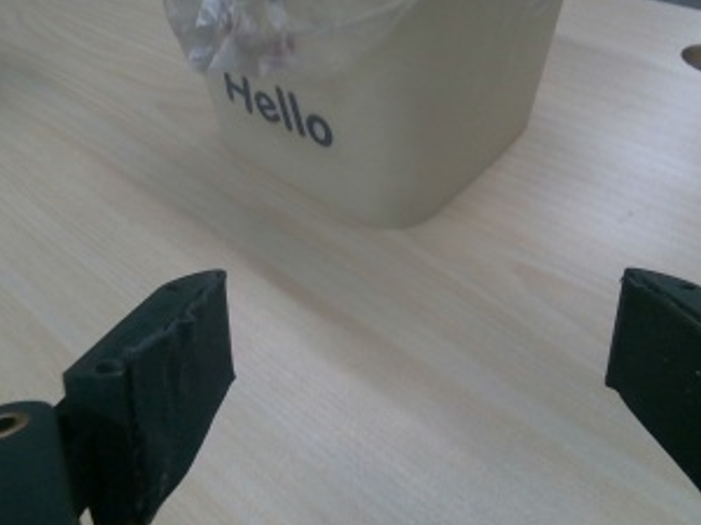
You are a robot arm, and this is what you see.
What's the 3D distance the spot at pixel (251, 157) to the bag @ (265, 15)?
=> Around 9.7 centimeters.
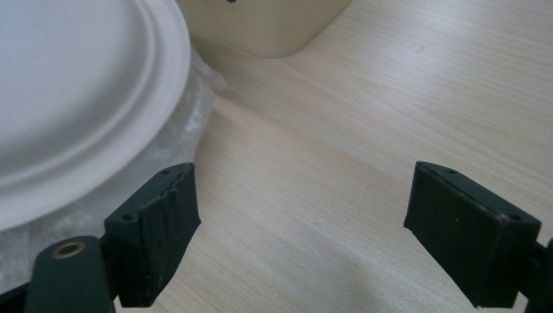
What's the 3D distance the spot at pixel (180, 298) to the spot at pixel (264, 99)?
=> Around 12.9 centimeters.
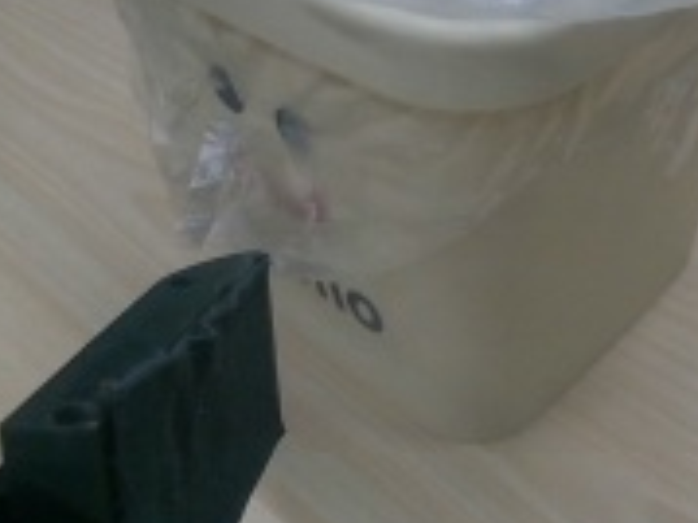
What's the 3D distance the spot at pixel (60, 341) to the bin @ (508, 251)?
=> Around 18.2 centimeters.
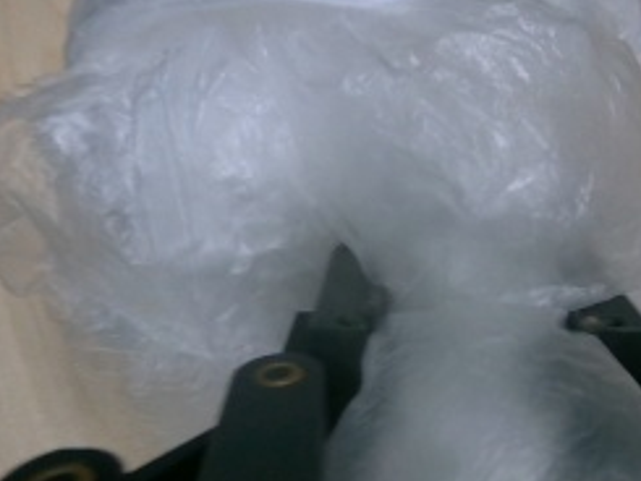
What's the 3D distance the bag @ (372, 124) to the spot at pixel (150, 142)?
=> Around 4.3 centimeters.
